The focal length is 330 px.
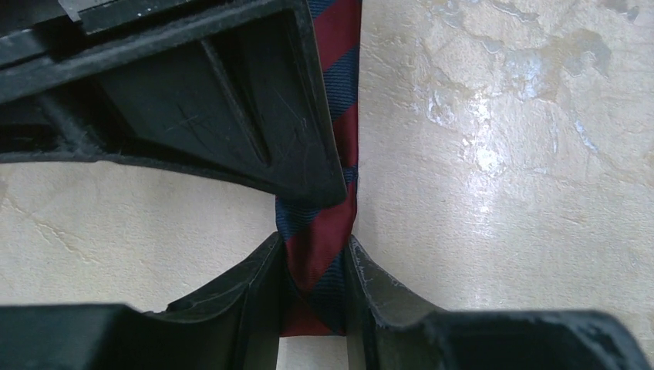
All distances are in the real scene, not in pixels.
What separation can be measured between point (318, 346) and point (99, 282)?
0.372ft

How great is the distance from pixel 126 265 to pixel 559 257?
20.3cm

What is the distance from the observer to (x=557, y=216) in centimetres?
14.7

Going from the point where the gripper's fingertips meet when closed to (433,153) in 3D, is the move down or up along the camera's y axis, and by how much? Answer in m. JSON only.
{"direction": "up", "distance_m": 0.039}

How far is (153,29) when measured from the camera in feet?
0.215

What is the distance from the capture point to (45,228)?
17.0cm

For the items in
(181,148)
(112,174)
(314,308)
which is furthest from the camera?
(112,174)

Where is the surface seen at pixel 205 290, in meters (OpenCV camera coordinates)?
(-0.032, 0.027, 0.085)

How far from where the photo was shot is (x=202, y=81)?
0.081 m

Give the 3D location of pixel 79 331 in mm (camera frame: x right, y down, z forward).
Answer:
(-24, 14, 32)

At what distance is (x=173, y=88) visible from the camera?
0.080m

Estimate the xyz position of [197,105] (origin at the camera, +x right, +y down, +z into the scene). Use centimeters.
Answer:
(-3.4, -2.1, 8.5)

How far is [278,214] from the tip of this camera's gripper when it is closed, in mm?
20

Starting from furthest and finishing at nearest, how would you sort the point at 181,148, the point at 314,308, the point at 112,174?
the point at 112,174 → the point at 314,308 → the point at 181,148

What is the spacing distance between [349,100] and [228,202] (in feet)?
0.248

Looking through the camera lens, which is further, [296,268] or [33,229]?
[33,229]

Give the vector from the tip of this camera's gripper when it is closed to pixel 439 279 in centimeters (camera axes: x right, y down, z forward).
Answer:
(5.6, 1.7, 0.1)

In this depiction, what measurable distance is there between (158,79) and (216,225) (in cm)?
9.5

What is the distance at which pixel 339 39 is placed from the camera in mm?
157

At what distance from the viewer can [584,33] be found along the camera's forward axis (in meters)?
0.152

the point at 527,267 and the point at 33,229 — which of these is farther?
the point at 33,229

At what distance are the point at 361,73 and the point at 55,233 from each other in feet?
0.573

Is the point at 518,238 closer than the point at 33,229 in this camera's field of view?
Yes

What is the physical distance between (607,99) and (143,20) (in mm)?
182

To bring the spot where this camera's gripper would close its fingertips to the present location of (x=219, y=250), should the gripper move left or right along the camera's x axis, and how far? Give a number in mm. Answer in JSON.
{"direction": "left", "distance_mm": 46}

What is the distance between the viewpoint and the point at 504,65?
15.5 centimetres

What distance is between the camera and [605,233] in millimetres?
144
